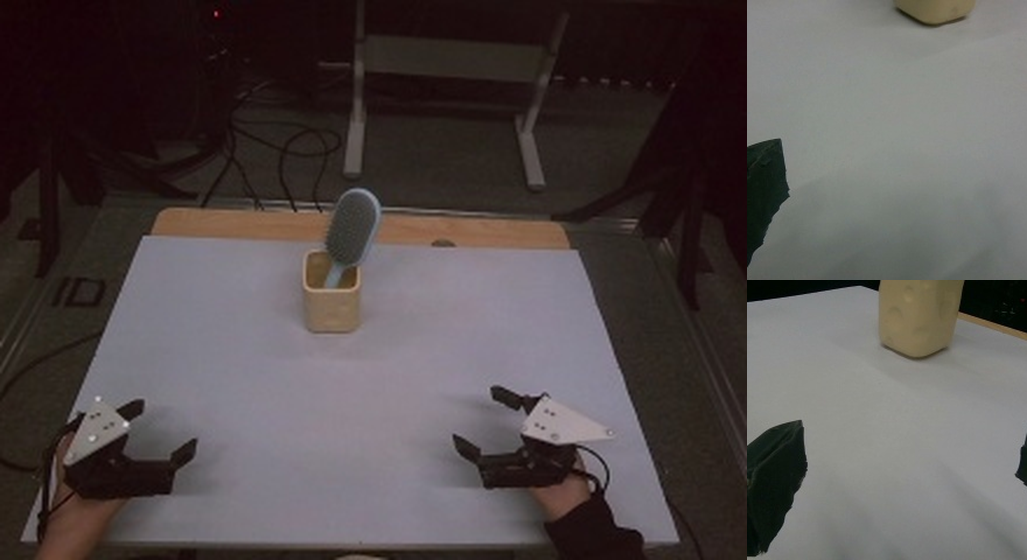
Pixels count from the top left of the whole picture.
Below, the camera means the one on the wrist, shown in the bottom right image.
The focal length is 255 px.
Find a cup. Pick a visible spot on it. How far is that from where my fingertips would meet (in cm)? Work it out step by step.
Where the fingertips would meet: pixel (906, 434), depth ≈ 11.2 cm
Cup: pixel (920, 315), depth ≈ 28.9 cm
Forward = object depth − fingertip depth = 28.9 − 11.2 = 17.7 cm
Right of the fingertips ≈ 3.0 cm
Down from the fingertips ≈ -12.6 cm
Straight-line distance = √(forward² + right² + down²) = √(17.7² + 3.0² + (-12.6)²) = 21.9 cm
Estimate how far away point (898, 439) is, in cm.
21.4
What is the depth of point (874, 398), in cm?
25.8
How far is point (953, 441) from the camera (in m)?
0.213
